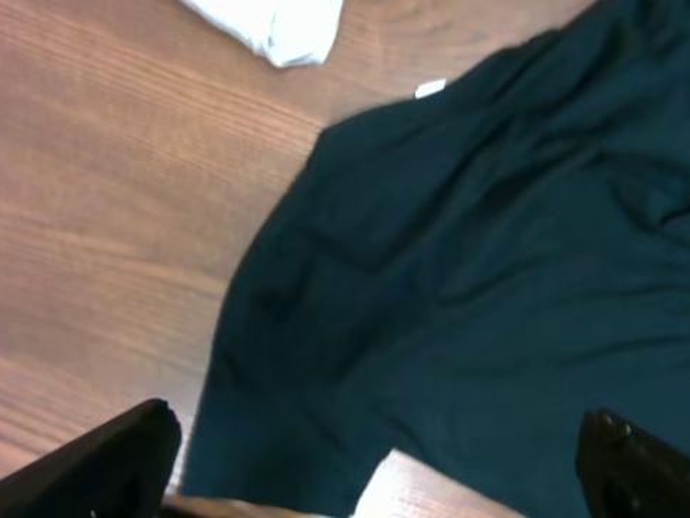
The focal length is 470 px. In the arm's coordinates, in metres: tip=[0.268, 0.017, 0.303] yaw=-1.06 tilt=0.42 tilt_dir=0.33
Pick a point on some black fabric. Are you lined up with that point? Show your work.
Black fabric: at (518, 266)
Going straight down, the gripper lands at: (347, 284)
Gap right in the picture ≈ 0.153 m
Gap up in the picture ≈ 0.017 m
Picture right, in the arm's axes = (cos(yaw), sin(yaw)) = (cos(-1.06), sin(-1.06)) = (0.489, -0.872)
Picture up, in the arm's axes = (-sin(yaw), cos(yaw)) = (0.872, 0.489)
Move = gap right × picture right + gap up × picture up = 0.153 × (0.489, -0.872) + 0.017 × (0.872, 0.489) = (0.090, -0.125) m
Goal = tip + move = (0.268, 0.017) + (0.090, -0.125) = (0.358, -0.108) m
Distance to move = √(0.090² + (-0.125)²) = 0.154 m
Lined up (within 0.02 m)? 0.154 ≥ 0.02, so no
